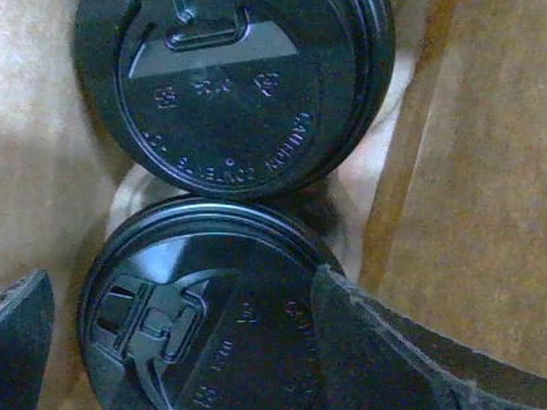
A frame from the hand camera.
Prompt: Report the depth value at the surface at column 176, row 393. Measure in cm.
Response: Approx. 16.5 centimeters

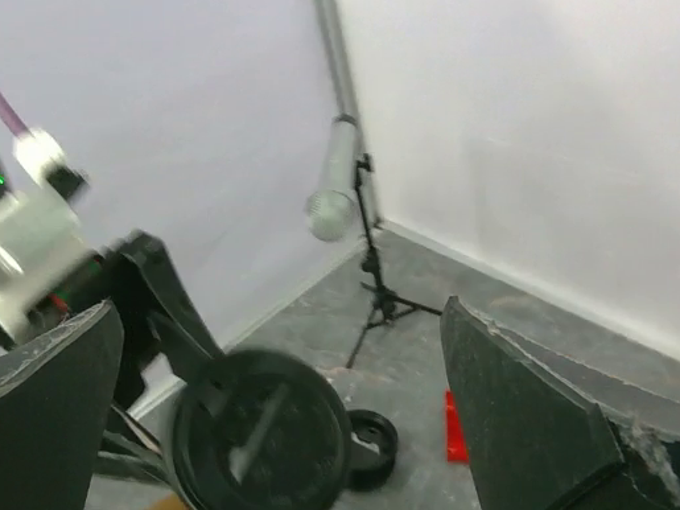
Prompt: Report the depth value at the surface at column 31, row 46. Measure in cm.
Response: Approx. 66.2 centimeters

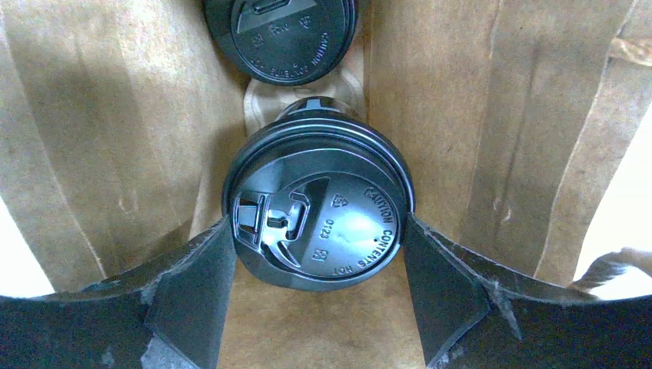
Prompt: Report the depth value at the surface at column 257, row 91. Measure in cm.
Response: Approx. 25.1 centimeters

